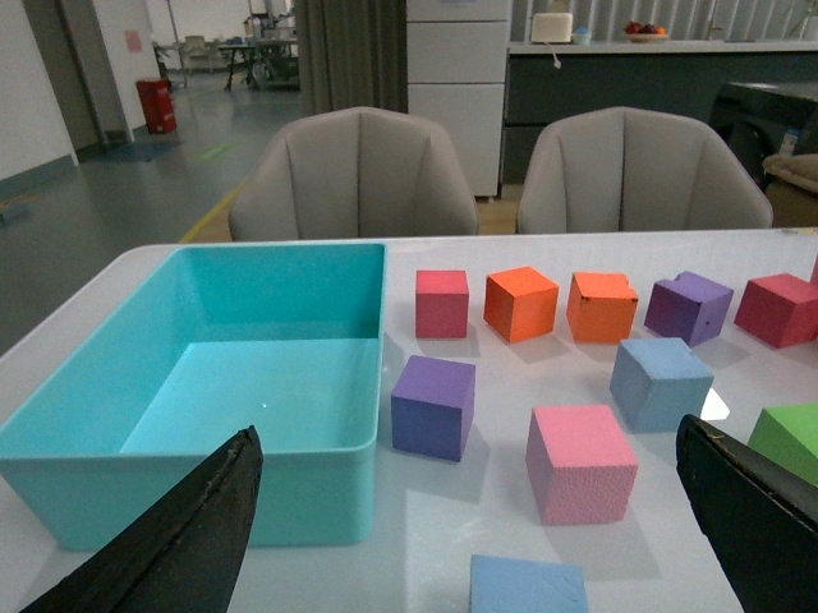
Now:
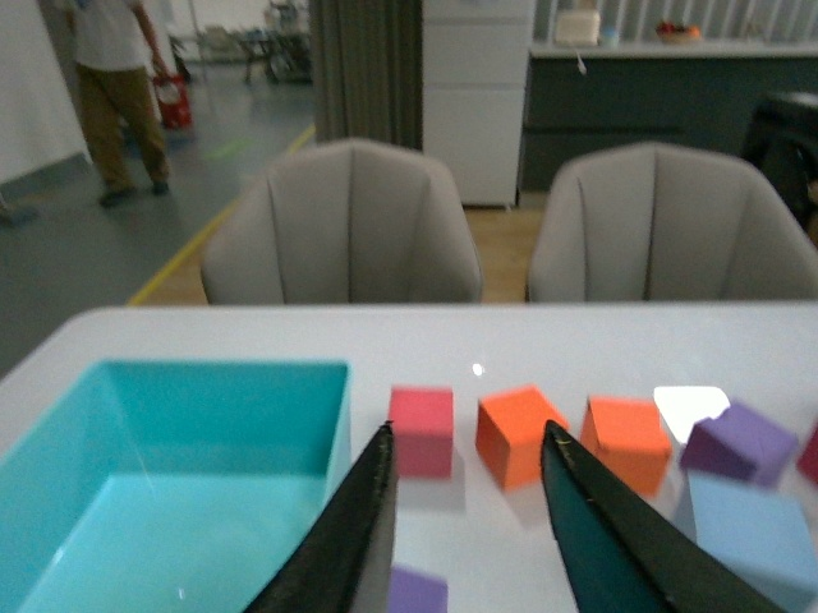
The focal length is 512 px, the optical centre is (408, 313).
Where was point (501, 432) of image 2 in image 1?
[507, 291]
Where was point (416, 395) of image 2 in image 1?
[436, 274]
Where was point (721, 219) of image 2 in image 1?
[681, 166]
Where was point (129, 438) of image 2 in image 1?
[201, 316]
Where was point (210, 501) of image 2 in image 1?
[274, 355]
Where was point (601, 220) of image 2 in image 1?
[579, 170]
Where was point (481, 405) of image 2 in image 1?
[489, 278]
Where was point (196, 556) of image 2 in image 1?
[270, 386]
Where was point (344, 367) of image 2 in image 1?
[382, 245]
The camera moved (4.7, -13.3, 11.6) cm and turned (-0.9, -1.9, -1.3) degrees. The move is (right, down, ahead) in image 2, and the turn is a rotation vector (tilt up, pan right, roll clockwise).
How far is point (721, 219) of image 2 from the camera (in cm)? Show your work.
Match in image 1: (681, 166)
Lens distortion: small
Without the rotation = (681, 166) rotated by (0.9, 1.9, 1.3) degrees = (708, 161)
Disparity in y = 161 − 219 = -58 px
Pixels from centre = 161 − 313 = -152 px
Depth = (focal length × move down − pixels from centre × move ahead) ÷ disparity = (512 × (-13.3) − (-152) × 11.6) ÷ (-58) = (-6809.6 − (-1763.2)) ÷ (-58) = -5046.4 ÷ (-58) = 87.0 cm
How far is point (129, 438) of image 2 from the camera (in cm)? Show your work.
Match in image 1: (201, 316)
Lens distortion: small
Without the rotation = (201, 316) rotated by (0.9, 1.9, 1.3) degrees = (221, 304)
Disparity in y = 304 − 438 = -134 px
Pixels from centre = 304 − 313 = -9 px
Depth = (focal length × move down − pixels from centre × move ahead) ÷ disparity = (512 × (-13.3) − (-9) × 11.6) ÷ (-134) = (-6809.6 − (-104.4)) ÷ (-134) = -6705.2 ÷ (-134) = 50.0 cm
